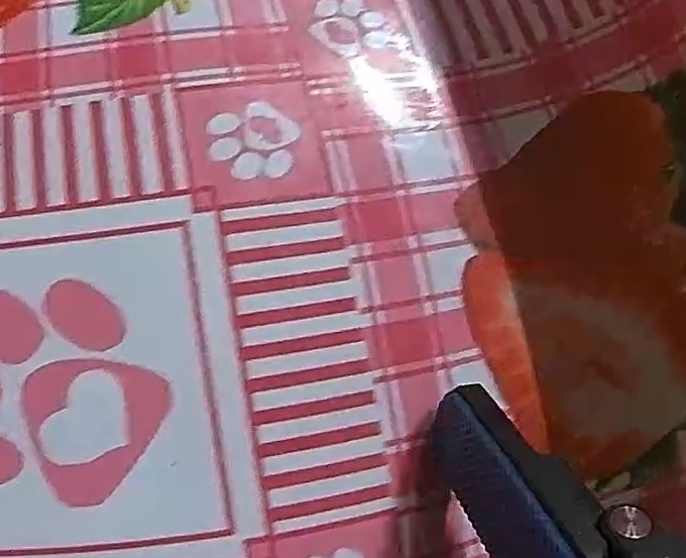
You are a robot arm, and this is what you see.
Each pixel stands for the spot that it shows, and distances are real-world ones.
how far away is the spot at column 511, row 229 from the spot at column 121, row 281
Around 8.5 cm
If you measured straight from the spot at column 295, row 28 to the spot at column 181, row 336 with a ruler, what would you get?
Around 7.6 cm
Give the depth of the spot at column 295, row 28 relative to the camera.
Around 13.8 cm
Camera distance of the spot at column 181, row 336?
Around 11.5 cm
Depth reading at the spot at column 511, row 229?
Around 13.8 cm
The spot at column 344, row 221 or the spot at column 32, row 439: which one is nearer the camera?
The spot at column 32, row 439
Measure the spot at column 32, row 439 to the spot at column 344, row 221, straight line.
Around 7.5 cm
